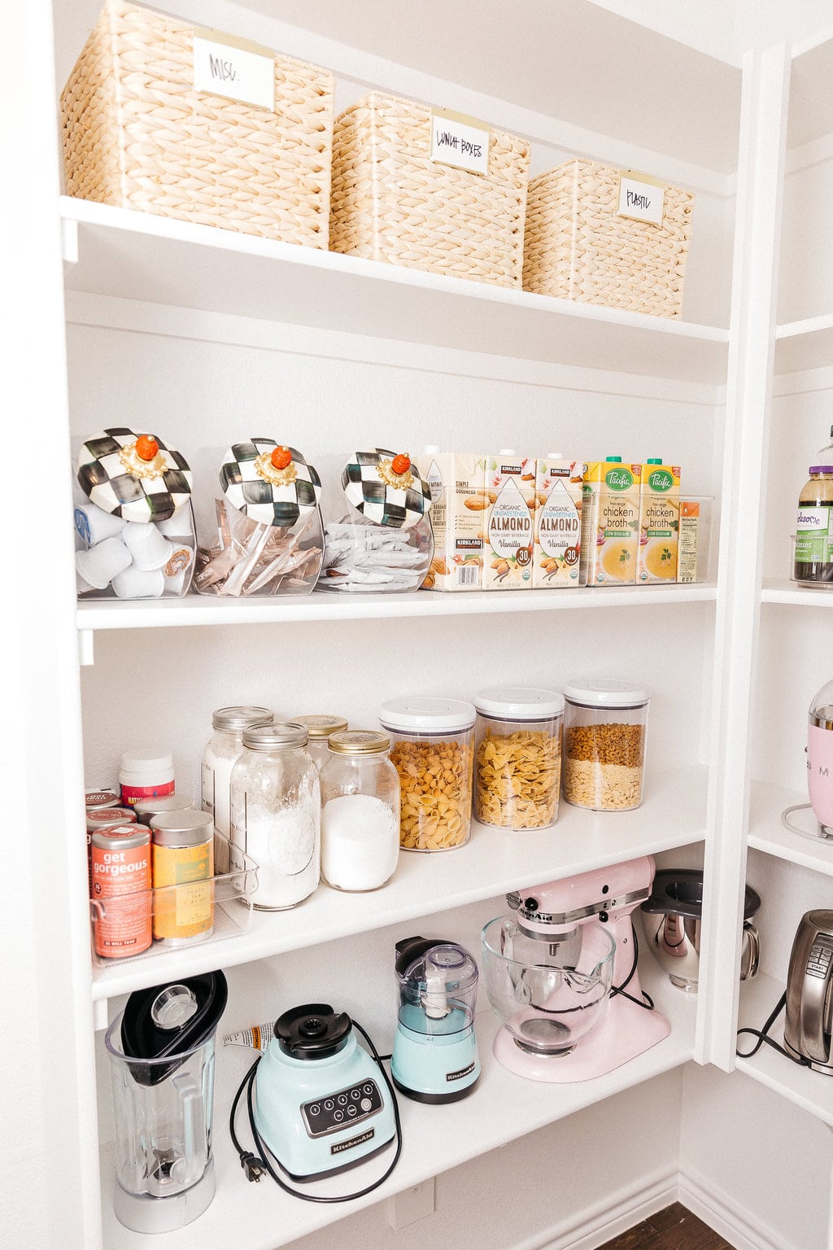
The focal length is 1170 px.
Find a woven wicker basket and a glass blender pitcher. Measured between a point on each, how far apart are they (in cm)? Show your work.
Woven wicker basket: pixel (425, 196), depth: about 150.6 cm
Glass blender pitcher: pixel (165, 1103), depth: about 151.4 cm
Offset in the image plane: about 121.4 cm
Depth offset = 151.4 - 150.6 = 0.8 cm
Straight-line distance = sqrt(offset in the image plane^2 + depth offset^2) = sqrt(121.4^2 + 0.8^2) = 121.4 cm
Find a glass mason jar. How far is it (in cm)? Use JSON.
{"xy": [276, 813], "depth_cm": 150.0}
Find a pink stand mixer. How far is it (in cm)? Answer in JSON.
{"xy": [572, 975], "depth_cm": 185.0}
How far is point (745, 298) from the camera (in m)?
1.741
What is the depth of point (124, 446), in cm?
138.5
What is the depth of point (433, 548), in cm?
162.6
